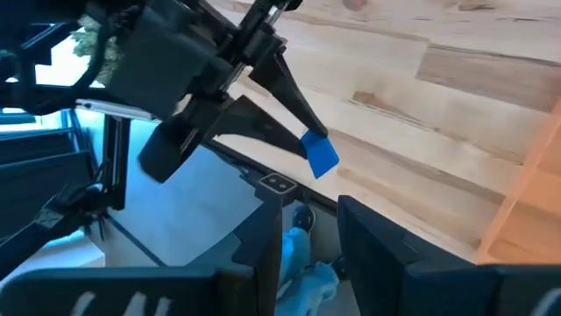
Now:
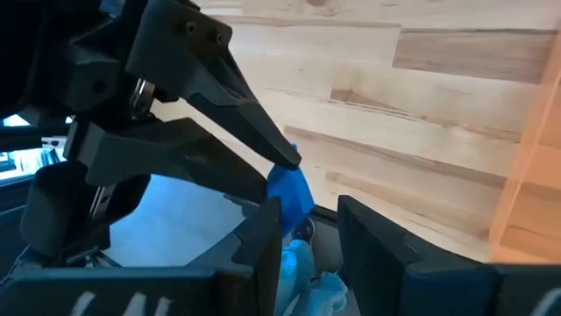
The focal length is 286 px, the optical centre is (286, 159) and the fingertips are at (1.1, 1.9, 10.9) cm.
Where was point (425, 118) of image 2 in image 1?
[438, 130]
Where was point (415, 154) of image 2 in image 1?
[424, 162]
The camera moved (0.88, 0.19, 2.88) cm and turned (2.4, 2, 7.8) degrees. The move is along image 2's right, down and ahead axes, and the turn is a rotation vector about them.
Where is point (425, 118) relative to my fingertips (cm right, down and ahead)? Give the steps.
In image 1: (438, 130)
Lens distortion: small
Corrected for the turn = (438, 130) rotated by (-2.4, -2, -7.8) degrees = (420, 123)
Shift in x = 420 - 425 = -5 px, too small to triangulate
Estimated depth ≈ 29.8 cm
Right of the camera = (x - centre x) · depth / focal length = (425 - 286) · 29.8 / 286 = 14.5 cm
Down from the camera = (y - centre y) · depth / focal length = (118 - 159) · 29.8 / 286 = -4.3 cm
From the fingertips = (right, down, depth) - fingertips = (14.5, -4.3, 29.8) - (1.1, 1.9, 10.9) = (13.4, -6.2, 18.9) cm
Would the fingertips close on that exact spot? no
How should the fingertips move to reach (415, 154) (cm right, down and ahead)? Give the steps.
In image 1: (424, 162)
Lens distortion: small
Corrected for the turn = (424, 162) rotated by (-2.4, -2, -7.8) degrees = (412, 156)
Shift in x = 412 - 415 = -3 px, too small to triangulate
Estimated depth ≈ 30.9 cm
Right of the camera ≈ 14.1 cm
Down from the camera ≈ -0.5 cm
From the fingertips = (right, down, depth) - fingertips = (14.1, -0.5, 30.9) - (1.1, 1.9, 10.9) = (13.0, -2.4, 20.0) cm
Would the fingertips close on that exact spot? no
